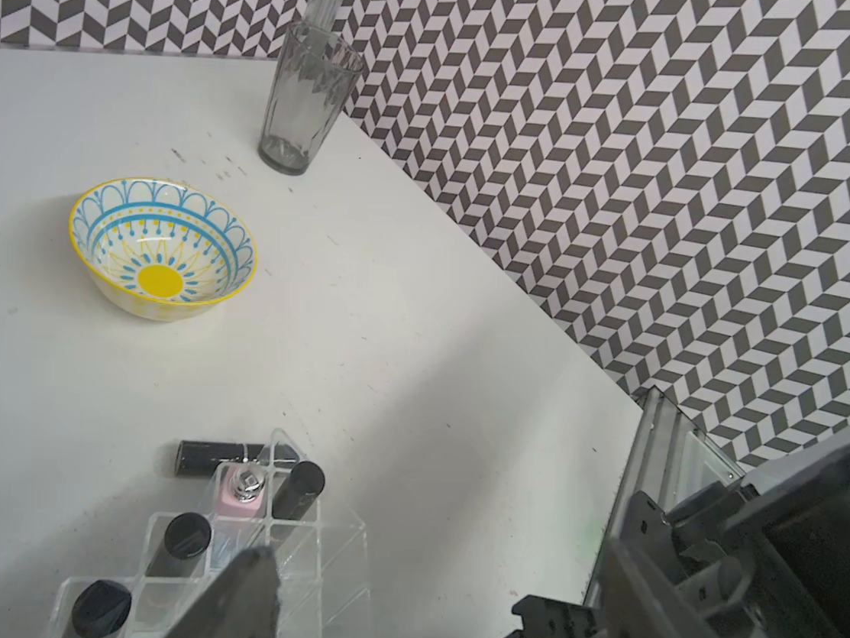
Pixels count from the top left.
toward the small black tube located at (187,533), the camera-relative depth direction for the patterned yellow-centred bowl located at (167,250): closer
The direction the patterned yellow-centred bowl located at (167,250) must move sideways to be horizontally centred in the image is right.
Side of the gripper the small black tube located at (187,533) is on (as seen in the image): left
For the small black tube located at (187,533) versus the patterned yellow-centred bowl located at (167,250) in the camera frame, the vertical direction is down.
